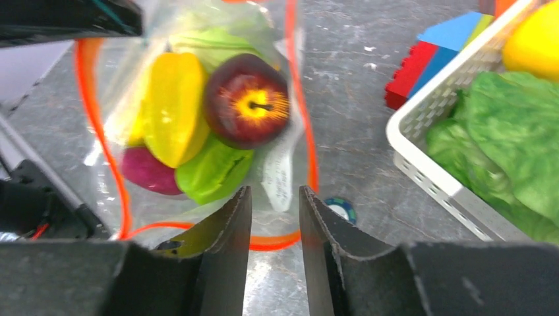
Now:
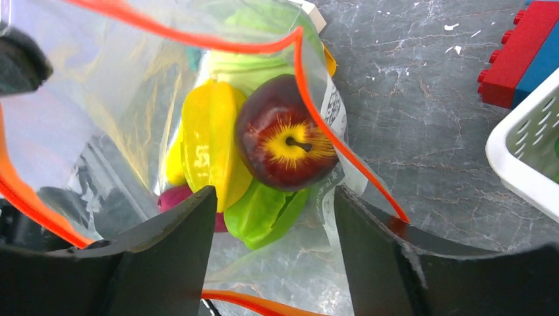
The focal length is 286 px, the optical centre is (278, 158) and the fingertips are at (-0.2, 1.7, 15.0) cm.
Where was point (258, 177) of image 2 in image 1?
[221, 134]
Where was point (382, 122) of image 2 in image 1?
[315, 113]
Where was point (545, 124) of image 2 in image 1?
[420, 122]
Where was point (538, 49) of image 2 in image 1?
[420, 74]
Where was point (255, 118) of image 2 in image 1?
[226, 82]
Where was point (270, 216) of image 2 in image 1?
[219, 175]
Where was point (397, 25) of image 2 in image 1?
[332, 39]
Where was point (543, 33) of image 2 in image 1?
[424, 63]
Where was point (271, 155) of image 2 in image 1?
[239, 113]
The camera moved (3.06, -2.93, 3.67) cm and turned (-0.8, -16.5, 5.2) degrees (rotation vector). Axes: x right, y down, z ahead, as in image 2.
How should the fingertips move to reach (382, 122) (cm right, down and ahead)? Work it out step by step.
In image 1: (315, 113)
Lens distortion: small
Corrected for the turn = (315, 113) rotated by (0.8, 16.5, -5.2) degrees = (400, 98)
Parallax in y = 98 - 122 = -24 px
Pixels from centre = 98 - 158 = -60 px
Depth = (focal length * move down - pixels from centre * move ahead) / parallax = (286 * (-2.93) - (-60) * 3.67) / (-24) = (-837.98 - (-220.2)) / (-24) = -617.78 / (-24) = 25.7 cm
Right of the camera = (x - centre x) * depth / focal length = (382 - 278) * 25.7 / 286 = 9.3 cm
Down from the camera = (y - centre y) * depth / focal length = (122 - 158) * 25.7 / 286 = -3.2 cm
From the fingertips = (right, down, depth) - fingertips = (9.3, -3.2, 25.7) - (-0.2, 1.7, 15.0) = (9.5, -4.9, 10.7) cm
Would closing now pinch that exact spot? no
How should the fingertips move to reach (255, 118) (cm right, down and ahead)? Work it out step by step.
In image 1: (226, 82)
Lens distortion: small
Corrected for the turn = (226, 82) rotated by (0.8, 16.5, -5.2) degrees = (302, 80)
Parallax in x = 302 - 255 = 47 px
Pixels from centre = 302 - 278 = 24 px
Depth = (focal length * move right - pixels from centre * move ahead) / parallax = (286 * 3.06 - 24 * 3.67) / 47 = (875.16 - 88.08) / 47 = 787.08 / 47 = 16.7 cm
Right of the camera = (x - centre x) * depth / focal length = (255 - 278) * 16.7 / 286 = -1.3 cm
Down from the camera = (y - centre y) * depth / focal length = (118 - 158) * 16.7 / 286 = -2.3 cm
From the fingertips = (right, down, depth) - fingertips = (-1.3, -2.3, 16.7) - (-0.2, 1.7, 15.0) = (-1.1, -4.0, 1.7) cm
Would closing now pinch that exact spot? no
